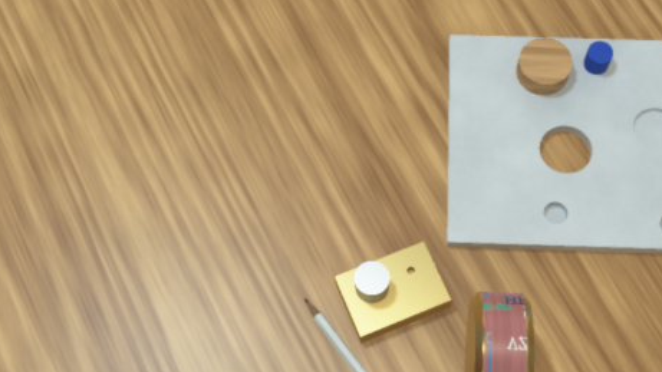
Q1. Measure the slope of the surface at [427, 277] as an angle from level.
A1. Around 0 degrees

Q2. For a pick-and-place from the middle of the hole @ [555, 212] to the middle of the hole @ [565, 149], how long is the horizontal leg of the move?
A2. Around 5.0 centimeters

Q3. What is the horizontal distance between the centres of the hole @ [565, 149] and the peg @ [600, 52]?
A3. Around 7.5 centimeters

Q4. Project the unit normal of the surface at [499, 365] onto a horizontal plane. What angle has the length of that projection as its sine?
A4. Around 19 degrees

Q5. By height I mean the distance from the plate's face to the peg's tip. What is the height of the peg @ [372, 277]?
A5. Around 1.9 centimeters

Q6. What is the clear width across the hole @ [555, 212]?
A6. Around 1.7 centimeters

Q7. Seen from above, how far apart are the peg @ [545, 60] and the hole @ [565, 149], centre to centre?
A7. Around 6.4 centimeters

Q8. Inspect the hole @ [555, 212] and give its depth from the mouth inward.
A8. Around 0.7 centimeters

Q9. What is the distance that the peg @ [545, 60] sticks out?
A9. Around 1.6 centimeters

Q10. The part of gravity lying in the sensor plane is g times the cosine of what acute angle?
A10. Around 66 degrees

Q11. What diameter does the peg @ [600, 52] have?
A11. Around 1.9 centimeters

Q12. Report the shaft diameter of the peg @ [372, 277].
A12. Around 2.3 centimeters

